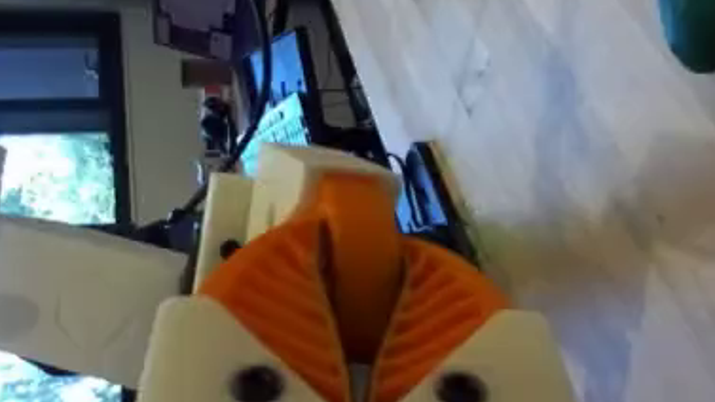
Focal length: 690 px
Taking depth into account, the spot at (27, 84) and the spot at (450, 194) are 309.5 cm apart.
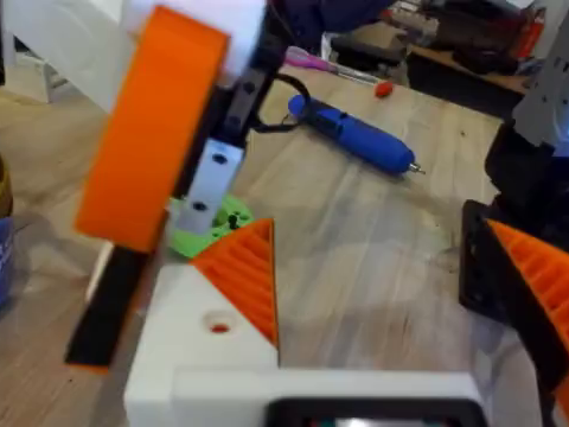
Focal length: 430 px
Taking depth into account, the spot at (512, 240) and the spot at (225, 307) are 10.5 cm apart.
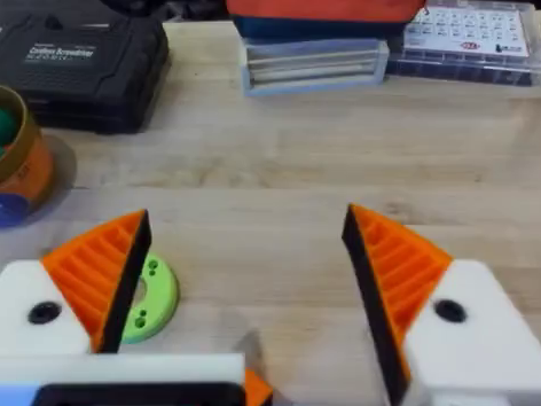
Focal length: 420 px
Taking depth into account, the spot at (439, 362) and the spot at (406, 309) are 2.3 cm apart.
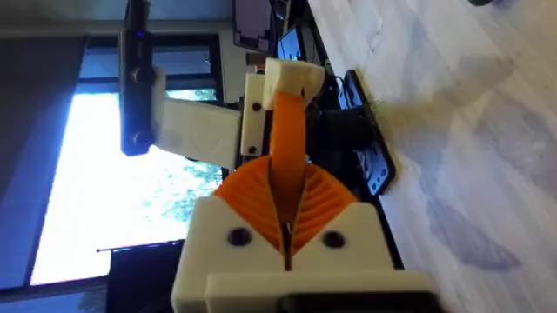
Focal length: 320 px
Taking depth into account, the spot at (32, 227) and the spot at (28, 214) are 10.4 cm apart.
